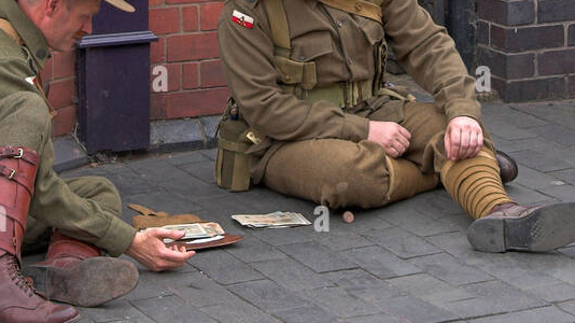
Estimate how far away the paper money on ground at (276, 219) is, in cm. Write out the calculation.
Edge pixels: (232, 221), (308, 218)
Actual size ≈ 27.1 cm
Size in pixels = sqrt((308 - 232)^2 + (221 - 218)^2) = 76 px
Focal length ≈ 1670 px
Distance from the camera = focal length * actual size / size in pixels = 1670 * 27.1 / 76 = 595.5 cm
